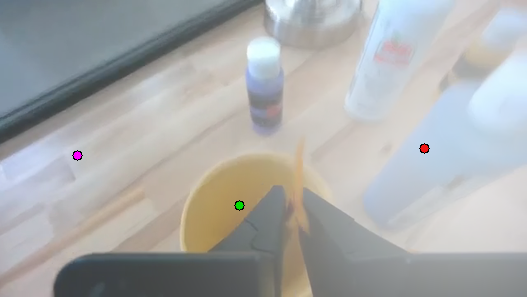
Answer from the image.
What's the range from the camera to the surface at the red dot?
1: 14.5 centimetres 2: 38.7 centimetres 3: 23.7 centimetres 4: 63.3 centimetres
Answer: 1
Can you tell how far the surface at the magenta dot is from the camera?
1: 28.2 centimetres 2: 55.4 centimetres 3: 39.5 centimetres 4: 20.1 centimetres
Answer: 1
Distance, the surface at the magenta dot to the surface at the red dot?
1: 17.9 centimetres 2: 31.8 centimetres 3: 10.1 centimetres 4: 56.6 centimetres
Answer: 2
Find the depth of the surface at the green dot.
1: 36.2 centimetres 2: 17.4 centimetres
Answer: 2
